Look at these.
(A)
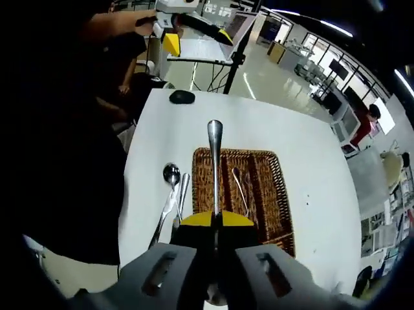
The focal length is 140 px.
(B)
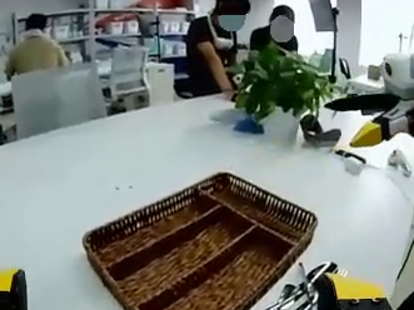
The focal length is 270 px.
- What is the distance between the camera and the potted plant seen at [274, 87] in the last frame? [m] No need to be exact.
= 0.84
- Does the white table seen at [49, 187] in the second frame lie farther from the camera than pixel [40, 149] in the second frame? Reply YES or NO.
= NO
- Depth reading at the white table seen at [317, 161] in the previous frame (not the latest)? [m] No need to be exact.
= 0.51
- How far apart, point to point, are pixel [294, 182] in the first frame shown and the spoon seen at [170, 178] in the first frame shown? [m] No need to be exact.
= 0.42
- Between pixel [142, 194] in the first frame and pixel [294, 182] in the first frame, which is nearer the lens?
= pixel [142, 194] in the first frame
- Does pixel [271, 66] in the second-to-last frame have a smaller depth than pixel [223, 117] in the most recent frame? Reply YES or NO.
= NO
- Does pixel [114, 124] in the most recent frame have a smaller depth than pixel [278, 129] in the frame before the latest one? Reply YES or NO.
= NO
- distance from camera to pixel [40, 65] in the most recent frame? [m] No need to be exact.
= 1.73
